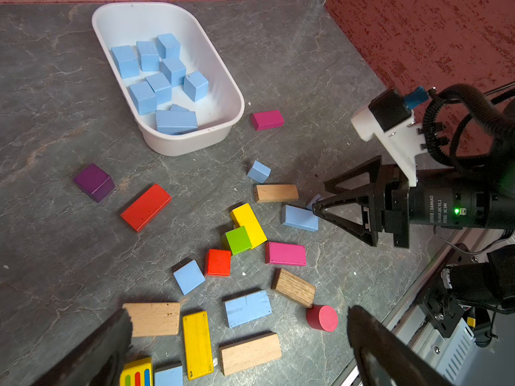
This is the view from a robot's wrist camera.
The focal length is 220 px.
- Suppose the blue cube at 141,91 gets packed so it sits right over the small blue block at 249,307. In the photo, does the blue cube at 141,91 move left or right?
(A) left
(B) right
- (B)
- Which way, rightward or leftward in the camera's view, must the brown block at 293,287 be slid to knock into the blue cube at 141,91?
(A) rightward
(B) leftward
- (B)
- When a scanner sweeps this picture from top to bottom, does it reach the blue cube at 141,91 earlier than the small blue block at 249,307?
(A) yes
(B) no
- (A)
